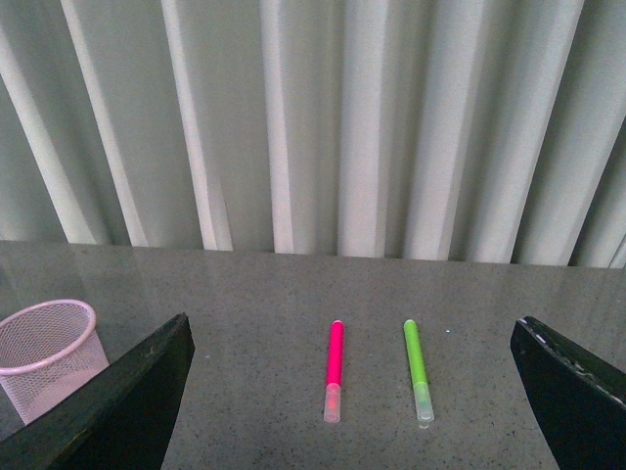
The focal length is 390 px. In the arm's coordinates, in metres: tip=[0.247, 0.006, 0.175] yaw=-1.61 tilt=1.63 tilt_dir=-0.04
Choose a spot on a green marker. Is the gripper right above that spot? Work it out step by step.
Green marker: pixel (418, 367)
Where the gripper would land: below the image
Gap right in the image ≈ 0.098 m
Gap up in the image ≈ 0.235 m
Image right, in the arm's axes = (cos(yaw), sin(yaw)) = (cos(-1.61), sin(-1.61)) = (-0.039, -0.999)
Image up, in the arm's axes = (-sin(yaw), cos(yaw)) = (0.999, -0.039)
Move = gap right × image right + gap up × image up = 0.098 × (-0.039, -0.999) + 0.235 × (0.999, -0.039) = (0.231, -0.107) m
Target = tip + move = (0.247, 0.006) + (0.231, -0.107) = (0.478, -0.101) m
Length of the move = √(0.231² + (-0.107)²) = 0.255 m
Lined up (within 0.02 m)? 0.255 ≥ 0.02, so no
